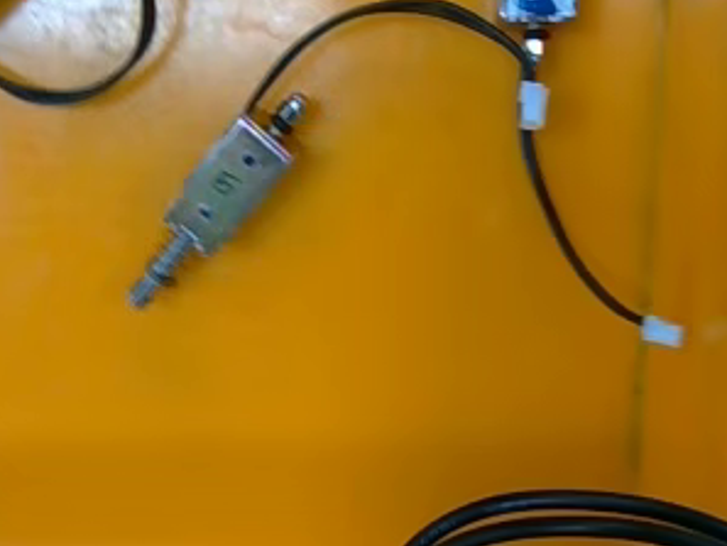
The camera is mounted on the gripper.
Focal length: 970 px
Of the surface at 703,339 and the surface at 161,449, the surface at 703,339 is higher.
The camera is 9 in above the tabletop.
